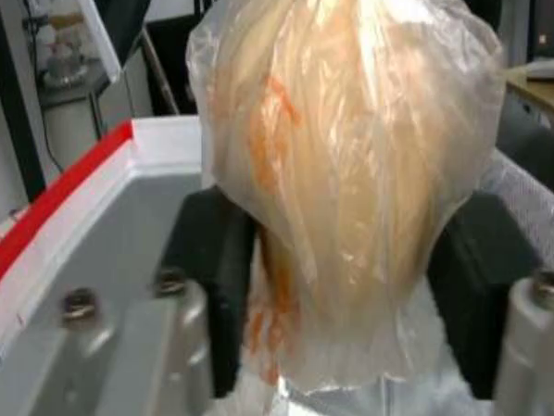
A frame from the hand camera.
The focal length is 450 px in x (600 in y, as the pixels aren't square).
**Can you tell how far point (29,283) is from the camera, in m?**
It's 0.220 m away.

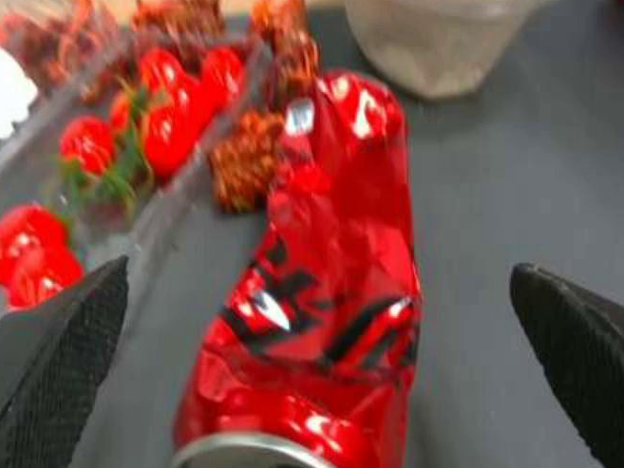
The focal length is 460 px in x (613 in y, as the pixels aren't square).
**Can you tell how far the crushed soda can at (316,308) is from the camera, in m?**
It's 0.127 m away.

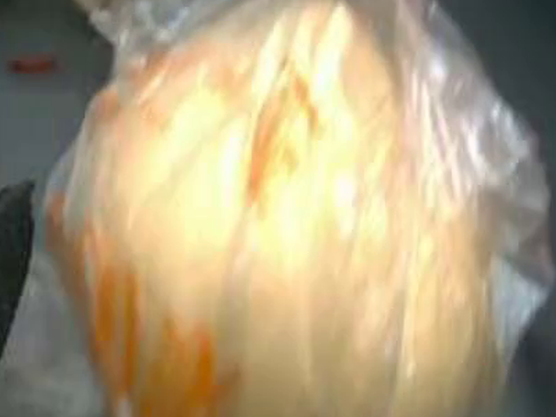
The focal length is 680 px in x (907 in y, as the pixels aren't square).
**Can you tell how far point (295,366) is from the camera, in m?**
It's 0.094 m away.

